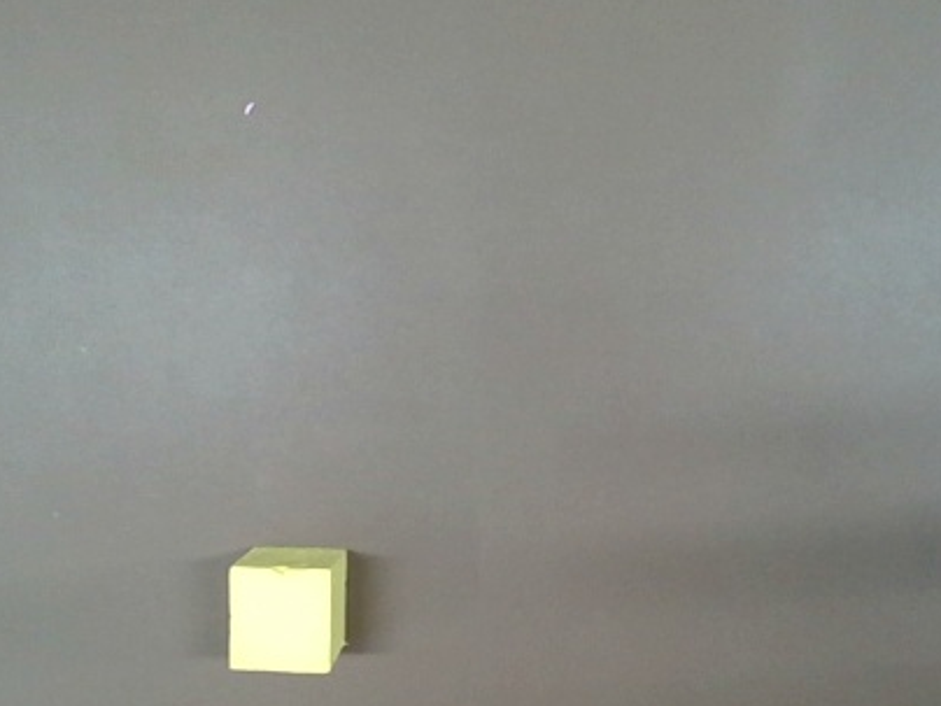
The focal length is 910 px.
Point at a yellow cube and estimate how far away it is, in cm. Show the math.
Location: (287, 627)
Opposite edges: (287, 548), (287, 672)
Apparent span = 672 - 548 = 124 px
Real span: about 7.4 cm
Depth = focal length * real span / apparent span = 910 * 7.4 / 124 = 54.3 cm
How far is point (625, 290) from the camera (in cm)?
55.7
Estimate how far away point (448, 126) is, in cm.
54.5
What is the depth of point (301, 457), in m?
0.572
